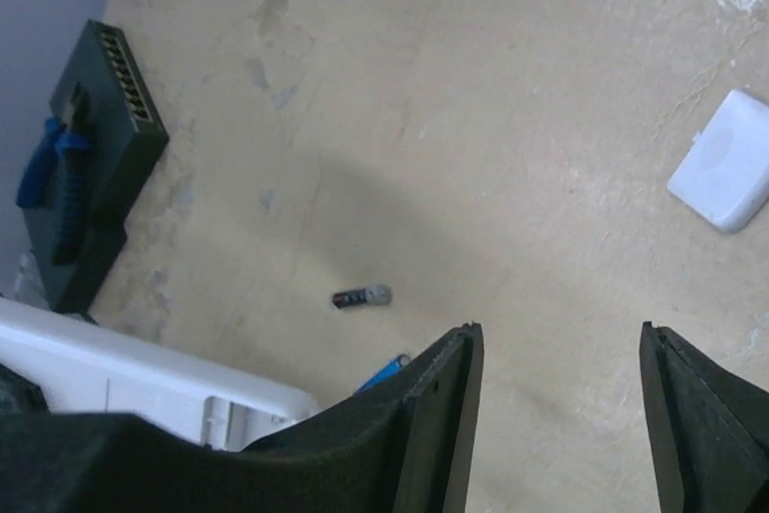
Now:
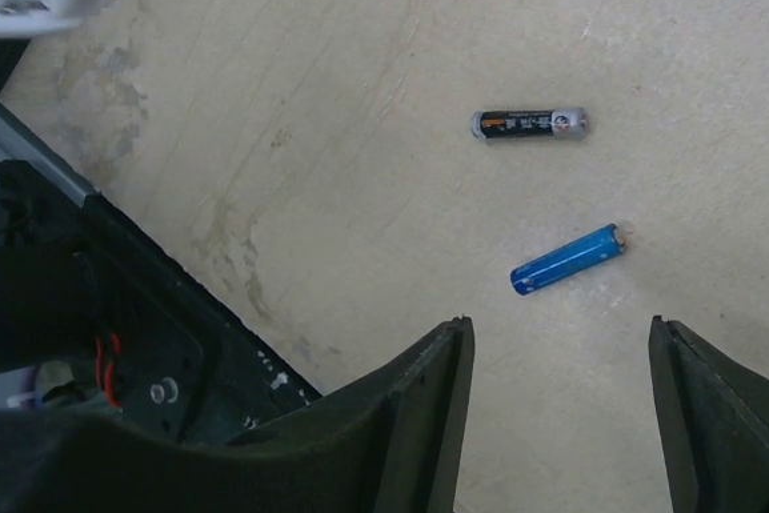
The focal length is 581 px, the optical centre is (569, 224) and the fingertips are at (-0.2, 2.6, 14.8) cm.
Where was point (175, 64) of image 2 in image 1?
[187, 277]
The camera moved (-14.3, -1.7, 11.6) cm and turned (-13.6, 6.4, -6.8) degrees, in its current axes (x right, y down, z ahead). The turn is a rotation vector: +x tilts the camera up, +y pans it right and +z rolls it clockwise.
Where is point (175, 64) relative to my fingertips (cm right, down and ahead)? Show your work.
Match in image 1: (187, 277)
Lens distortion: small
With the camera's turn undone = (187, 277) rotated by (13.6, -6.4, 6.8) degrees = (83, 82)
Disparity in x = 83 - 175 = -92 px
Pixels from centre = 83 - 569 = -486 px
Depth = (focal length * move right - pixels from centre * move ahead) / disparity = (581 * (-14.3) - (-486) * 11.6) / (-92) = (-8308.3 - (-5637.6)) / (-92) = -2670.7 / (-92) = 29.0 cm
Right of the camera ~ -20.0 cm
Down from the camera ~ -8.1 cm
From the fingertips = (right, down, depth) - fingertips = (-20.0, -8.1, 29.0) - (-0.2, 2.6, 14.8) = (-19.8, -10.7, 14.2) cm
Would closing now pinch that exact spot? no
